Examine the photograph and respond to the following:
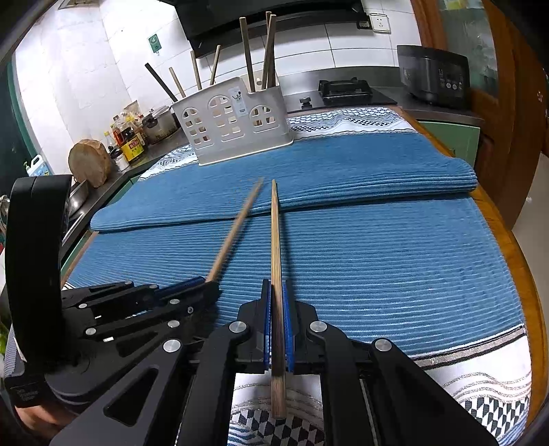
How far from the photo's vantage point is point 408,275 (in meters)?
0.135

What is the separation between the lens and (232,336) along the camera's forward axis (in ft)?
0.239

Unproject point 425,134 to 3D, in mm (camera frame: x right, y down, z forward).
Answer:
(282, -184, 283)

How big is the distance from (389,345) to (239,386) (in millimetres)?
103

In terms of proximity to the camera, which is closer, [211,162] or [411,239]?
[411,239]

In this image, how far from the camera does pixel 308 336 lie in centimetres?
7.6

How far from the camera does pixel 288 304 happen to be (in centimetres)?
9.6

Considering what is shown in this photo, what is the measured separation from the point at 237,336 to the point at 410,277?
133 millimetres

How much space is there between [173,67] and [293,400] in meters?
1.456

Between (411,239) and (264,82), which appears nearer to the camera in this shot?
(411,239)

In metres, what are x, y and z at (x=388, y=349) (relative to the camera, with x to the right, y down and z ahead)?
(0.042, 0.042, 0.061)

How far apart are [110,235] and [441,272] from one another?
50.5 cm

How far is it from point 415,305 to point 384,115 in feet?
1.344

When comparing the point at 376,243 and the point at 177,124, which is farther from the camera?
the point at 177,124

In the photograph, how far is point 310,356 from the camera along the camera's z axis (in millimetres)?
67

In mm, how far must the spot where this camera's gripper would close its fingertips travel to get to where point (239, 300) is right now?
49

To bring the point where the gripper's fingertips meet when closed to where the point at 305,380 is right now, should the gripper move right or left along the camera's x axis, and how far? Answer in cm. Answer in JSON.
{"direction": "right", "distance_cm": 1.9}

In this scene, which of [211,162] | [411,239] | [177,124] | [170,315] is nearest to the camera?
[170,315]

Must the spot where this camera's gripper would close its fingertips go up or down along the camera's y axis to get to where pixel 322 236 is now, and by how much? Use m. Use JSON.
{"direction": "up", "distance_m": 0.034}

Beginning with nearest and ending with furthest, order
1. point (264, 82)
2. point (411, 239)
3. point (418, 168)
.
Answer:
point (411, 239), point (418, 168), point (264, 82)

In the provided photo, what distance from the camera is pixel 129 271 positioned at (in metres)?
0.232

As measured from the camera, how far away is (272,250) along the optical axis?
151mm

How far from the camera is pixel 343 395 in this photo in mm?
45

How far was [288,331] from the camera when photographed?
0.259 ft

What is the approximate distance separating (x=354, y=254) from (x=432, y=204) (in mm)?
110

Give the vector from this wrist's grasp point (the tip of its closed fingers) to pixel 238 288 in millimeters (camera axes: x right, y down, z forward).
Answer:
(-30, 10, 43)

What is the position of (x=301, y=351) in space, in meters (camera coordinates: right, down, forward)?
(0.010, 0.044, 0.070)
